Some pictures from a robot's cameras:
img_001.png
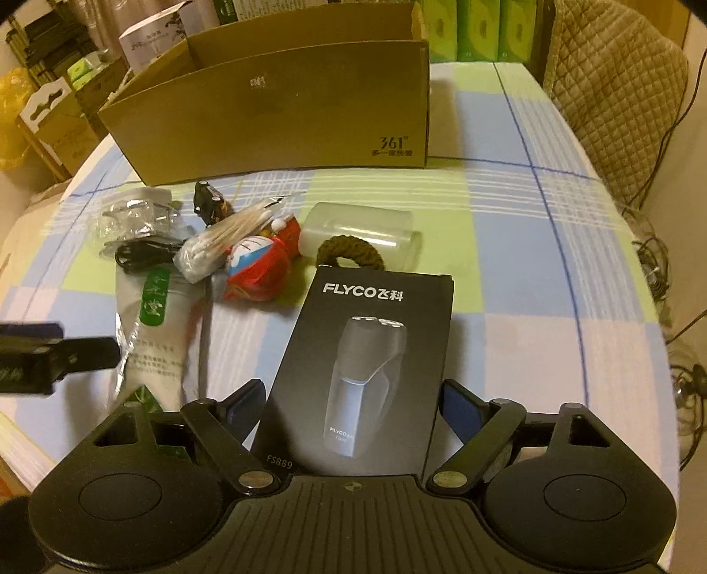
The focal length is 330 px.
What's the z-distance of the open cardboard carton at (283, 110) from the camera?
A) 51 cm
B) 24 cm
B
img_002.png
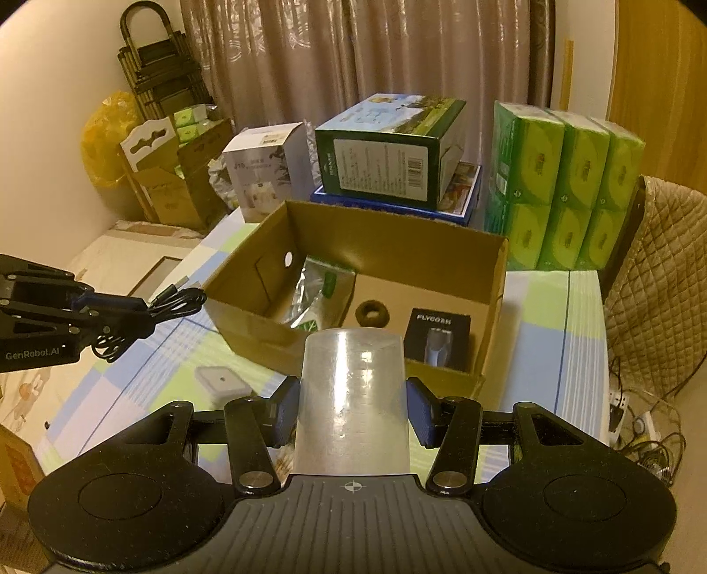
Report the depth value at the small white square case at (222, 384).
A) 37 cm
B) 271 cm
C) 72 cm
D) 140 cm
A
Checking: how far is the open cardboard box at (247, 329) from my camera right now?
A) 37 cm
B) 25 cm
A
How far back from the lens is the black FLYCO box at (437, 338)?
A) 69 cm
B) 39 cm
B
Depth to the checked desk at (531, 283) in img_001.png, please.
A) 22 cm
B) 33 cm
A
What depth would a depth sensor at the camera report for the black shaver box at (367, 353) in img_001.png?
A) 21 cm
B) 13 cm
B
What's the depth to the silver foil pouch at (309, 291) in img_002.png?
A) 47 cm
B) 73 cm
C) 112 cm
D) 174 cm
A
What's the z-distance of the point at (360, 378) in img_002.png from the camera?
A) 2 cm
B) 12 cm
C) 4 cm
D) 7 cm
B
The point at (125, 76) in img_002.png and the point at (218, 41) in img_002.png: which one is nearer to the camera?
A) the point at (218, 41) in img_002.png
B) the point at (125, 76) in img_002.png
B
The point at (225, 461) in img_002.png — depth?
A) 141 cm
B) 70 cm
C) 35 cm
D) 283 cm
C
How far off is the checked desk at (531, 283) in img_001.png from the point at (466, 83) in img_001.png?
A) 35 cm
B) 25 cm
A
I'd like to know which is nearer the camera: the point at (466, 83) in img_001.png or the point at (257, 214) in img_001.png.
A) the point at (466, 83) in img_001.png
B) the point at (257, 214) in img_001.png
B
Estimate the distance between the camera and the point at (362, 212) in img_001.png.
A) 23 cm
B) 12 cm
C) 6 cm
A
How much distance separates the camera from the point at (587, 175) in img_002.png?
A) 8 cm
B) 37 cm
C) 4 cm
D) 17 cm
B
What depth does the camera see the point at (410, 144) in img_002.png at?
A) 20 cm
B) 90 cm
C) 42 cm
C
